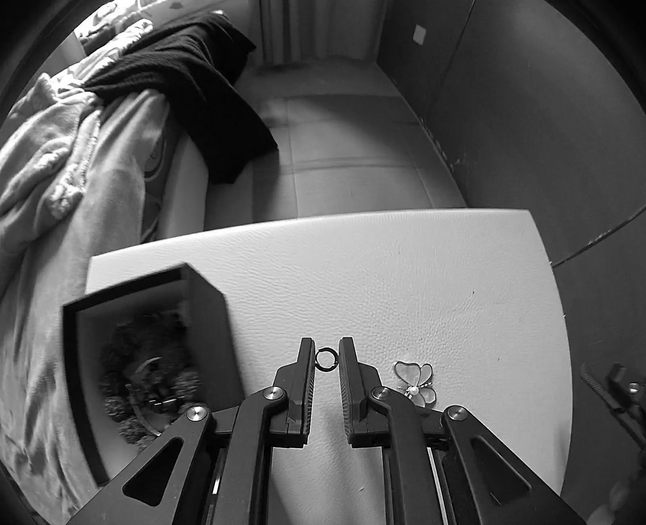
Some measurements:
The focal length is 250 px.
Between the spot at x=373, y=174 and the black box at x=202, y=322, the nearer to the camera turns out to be the black box at x=202, y=322.
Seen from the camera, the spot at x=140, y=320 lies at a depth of 4.6 inches.
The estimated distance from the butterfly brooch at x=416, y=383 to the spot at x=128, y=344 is 7.2 inches.
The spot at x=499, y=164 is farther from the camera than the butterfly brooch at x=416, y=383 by 14.9 inches.
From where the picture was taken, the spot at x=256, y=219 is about 26.3 inches away.
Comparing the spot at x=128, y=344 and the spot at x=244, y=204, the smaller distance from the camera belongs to the spot at x=128, y=344.
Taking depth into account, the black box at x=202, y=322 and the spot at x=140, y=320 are 2.3 inches apart.
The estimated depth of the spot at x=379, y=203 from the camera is 27.5 inches.
